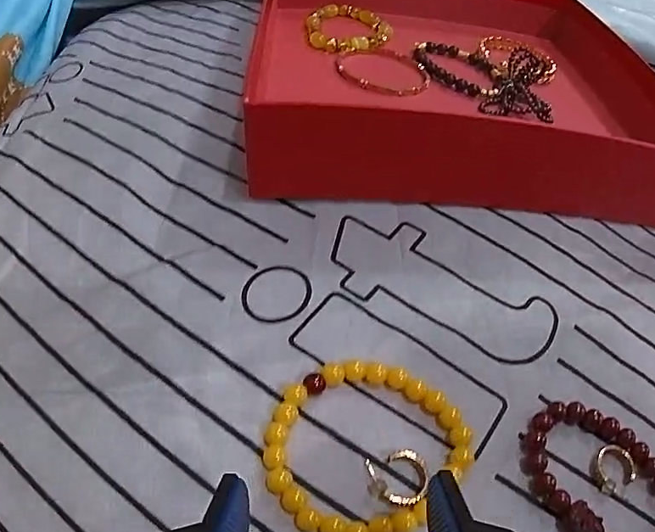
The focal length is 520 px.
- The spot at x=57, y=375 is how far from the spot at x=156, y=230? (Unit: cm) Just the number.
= 7.3
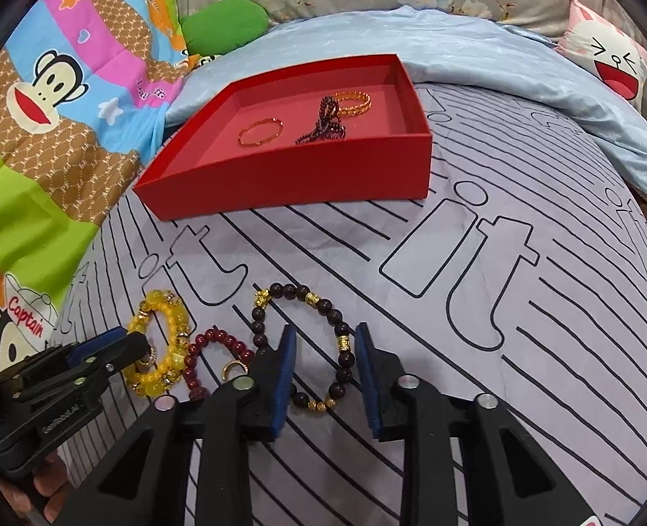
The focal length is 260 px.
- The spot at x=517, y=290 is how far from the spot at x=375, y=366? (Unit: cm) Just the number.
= 9.8
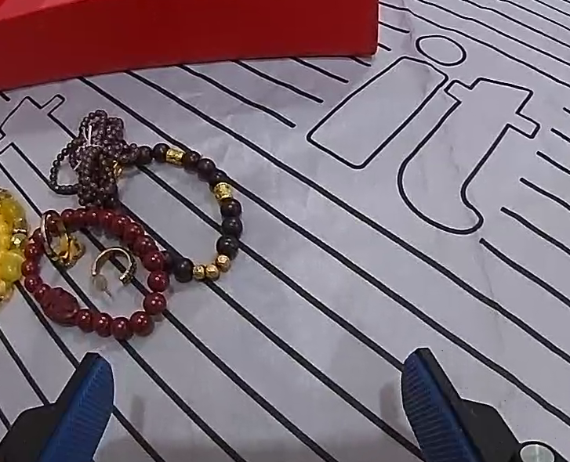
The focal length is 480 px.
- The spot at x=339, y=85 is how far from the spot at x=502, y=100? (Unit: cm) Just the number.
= 7.7
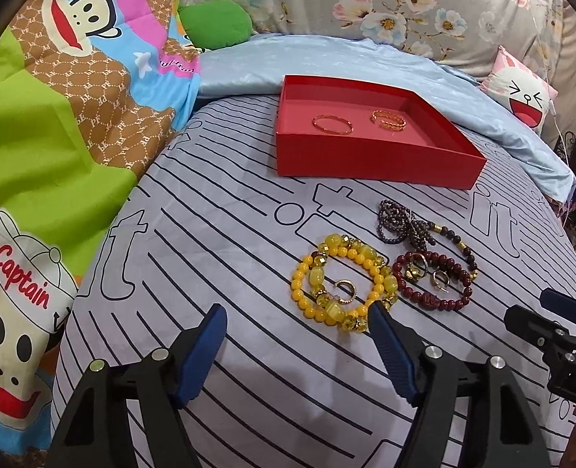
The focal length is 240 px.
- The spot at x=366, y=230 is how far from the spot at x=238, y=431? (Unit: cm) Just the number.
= 17.6
